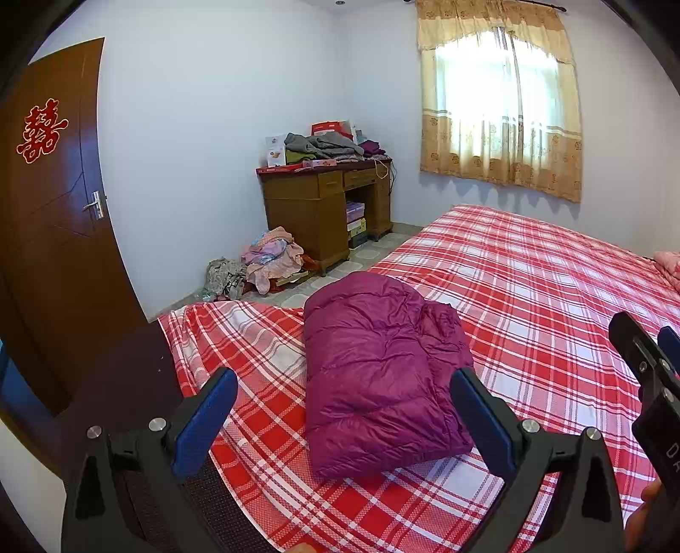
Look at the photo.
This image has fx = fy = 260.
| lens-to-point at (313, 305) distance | 0.4 m |
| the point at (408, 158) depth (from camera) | 2.4 m |
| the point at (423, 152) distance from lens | 2.2 m |
